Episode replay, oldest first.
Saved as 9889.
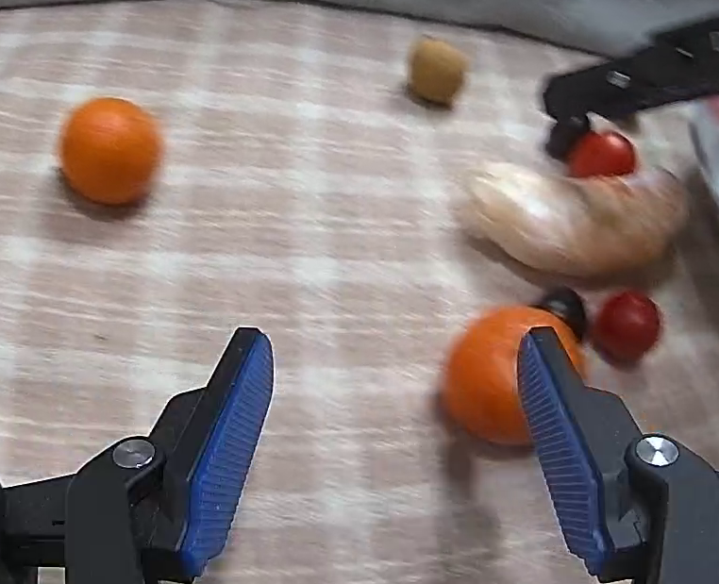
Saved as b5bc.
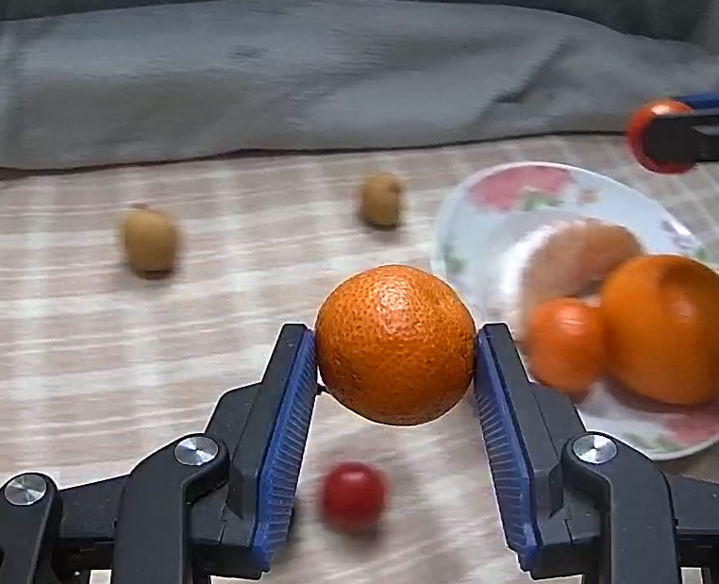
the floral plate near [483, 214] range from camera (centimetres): 28.4
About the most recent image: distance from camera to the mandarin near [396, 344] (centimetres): 11.5
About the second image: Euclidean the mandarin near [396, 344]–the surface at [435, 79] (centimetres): 26.6
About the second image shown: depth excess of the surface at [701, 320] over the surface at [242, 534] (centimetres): 13.5
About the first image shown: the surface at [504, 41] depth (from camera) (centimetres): 29.8
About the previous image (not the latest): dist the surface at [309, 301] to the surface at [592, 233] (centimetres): 10.2
